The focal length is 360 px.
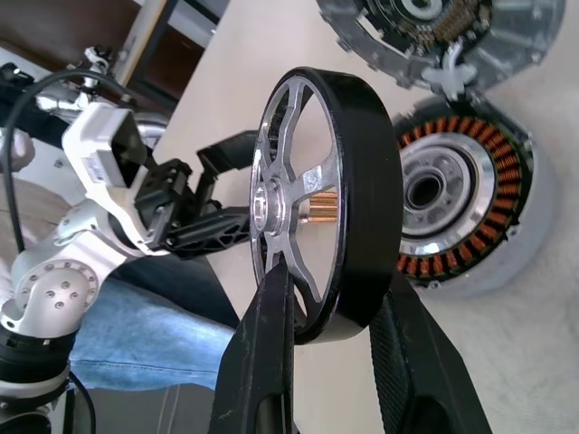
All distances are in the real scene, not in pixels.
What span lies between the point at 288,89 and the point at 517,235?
3.99 inches

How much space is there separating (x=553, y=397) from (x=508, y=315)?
31 millimetres

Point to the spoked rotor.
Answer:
[327,199]

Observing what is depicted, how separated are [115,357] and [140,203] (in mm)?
495

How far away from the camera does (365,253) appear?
6.8 cm

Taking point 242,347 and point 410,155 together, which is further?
point 410,155

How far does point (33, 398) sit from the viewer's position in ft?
0.879

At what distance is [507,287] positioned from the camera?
15.1cm

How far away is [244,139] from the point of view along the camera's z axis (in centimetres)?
25.1

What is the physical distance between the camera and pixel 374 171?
0.225 feet

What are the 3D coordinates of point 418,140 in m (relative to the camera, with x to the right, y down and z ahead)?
(0.065, -0.035, 0.178)

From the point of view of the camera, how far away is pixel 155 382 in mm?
681

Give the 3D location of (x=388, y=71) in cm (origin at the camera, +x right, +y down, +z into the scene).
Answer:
(4.6, -6.3, 16.2)

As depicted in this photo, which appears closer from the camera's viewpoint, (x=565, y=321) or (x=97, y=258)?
(x=565, y=321)

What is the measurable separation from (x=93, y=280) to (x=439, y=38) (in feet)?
0.911

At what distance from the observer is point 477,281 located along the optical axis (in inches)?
5.77

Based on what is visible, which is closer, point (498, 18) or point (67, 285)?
point (498, 18)

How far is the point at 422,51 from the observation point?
143 mm
